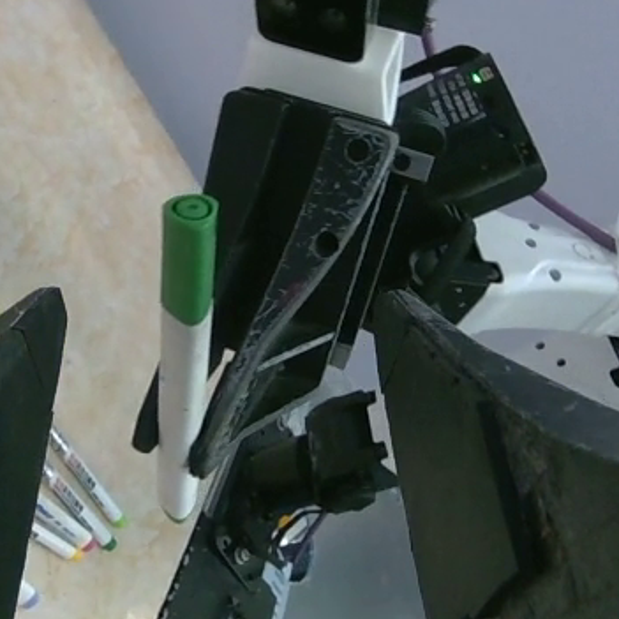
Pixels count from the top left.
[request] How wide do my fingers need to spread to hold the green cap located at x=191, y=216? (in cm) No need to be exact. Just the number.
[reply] 1
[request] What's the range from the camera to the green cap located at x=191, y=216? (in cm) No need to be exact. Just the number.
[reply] 15
